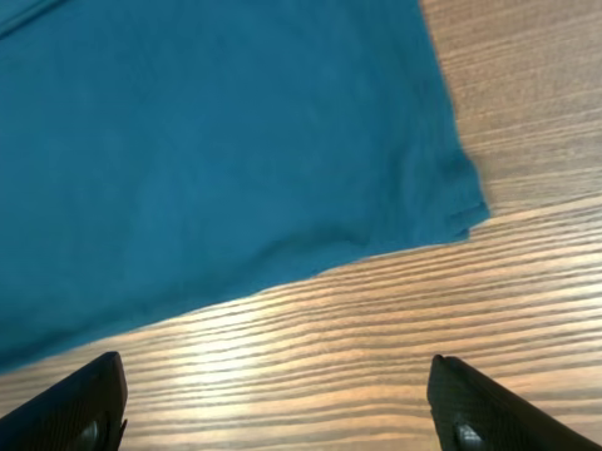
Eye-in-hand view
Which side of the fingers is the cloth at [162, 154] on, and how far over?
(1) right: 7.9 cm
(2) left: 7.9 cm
(2)
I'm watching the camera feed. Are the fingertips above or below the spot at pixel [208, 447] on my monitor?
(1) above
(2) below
(1)
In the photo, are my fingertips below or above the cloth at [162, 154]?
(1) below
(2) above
(1)
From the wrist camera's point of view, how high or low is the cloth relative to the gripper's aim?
Up: 0.5 cm.
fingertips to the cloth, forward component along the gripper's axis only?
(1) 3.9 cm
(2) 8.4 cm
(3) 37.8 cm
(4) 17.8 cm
(4)
